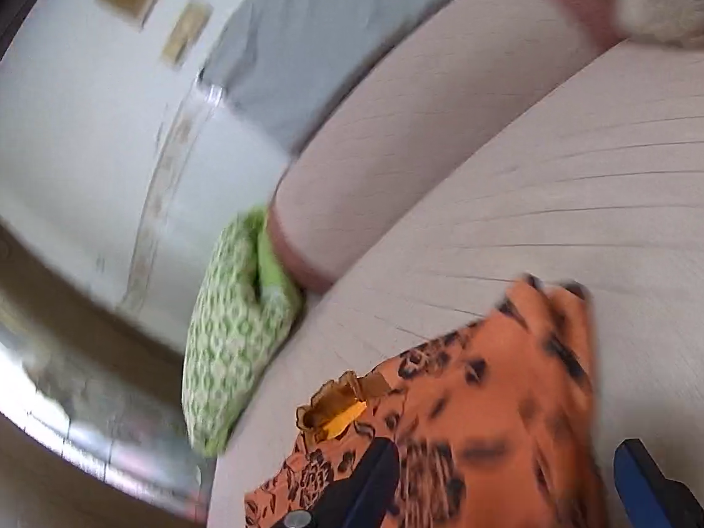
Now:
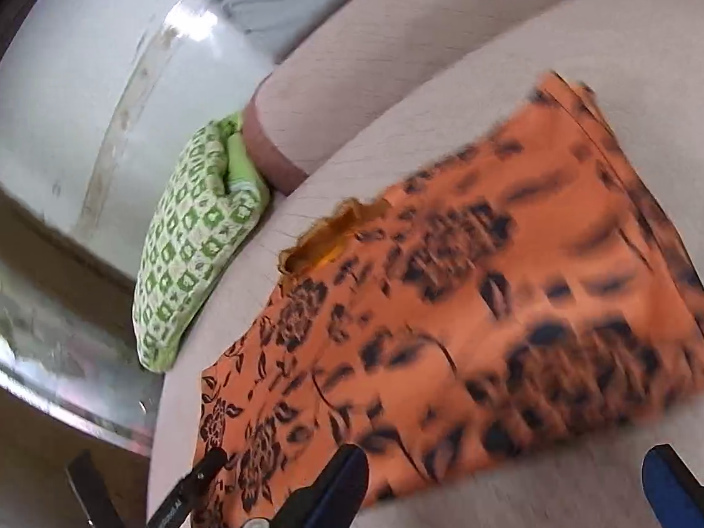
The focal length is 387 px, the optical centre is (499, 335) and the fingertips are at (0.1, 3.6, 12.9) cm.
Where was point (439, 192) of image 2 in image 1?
[417, 404]
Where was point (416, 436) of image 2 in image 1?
out of view
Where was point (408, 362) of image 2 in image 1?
out of view
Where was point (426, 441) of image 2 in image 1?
out of view
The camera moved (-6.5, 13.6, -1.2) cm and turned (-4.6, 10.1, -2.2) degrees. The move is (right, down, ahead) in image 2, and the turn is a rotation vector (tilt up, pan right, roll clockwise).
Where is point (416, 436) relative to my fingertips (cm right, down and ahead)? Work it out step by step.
Same point in image 1: out of view, so can't triangulate
Depth ≈ 18.3 cm
Right of the camera ≈ -4.1 cm
Down from the camera ≈ 5.0 cm
Offset = (right, down, depth) - fingertips = (-4.1, 5.0, 18.3) - (0.1, 3.6, 12.9) = (-4.2, 1.4, 5.4) cm
Would closing now pinch that exact spot? no
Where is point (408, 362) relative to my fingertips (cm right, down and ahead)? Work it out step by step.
Same point in image 1: out of view, so can't triangulate
Depth ≈ 20.9 cm
Right of the camera = (x - centre x) × depth / focal length = (408 - 499) × 20.9 / 387 = -4.9 cm
Down from the camera = (y - centre y) × depth / focal length = (362 - 335) × 20.9 / 387 = 1.5 cm
Offset = (right, down, depth) - fingertips = (-4.9, 1.5, 20.9) - (0.1, 3.6, 12.9) = (-5.0, -2.1, 8.0) cm
Would closing now pinch that exact spot? no
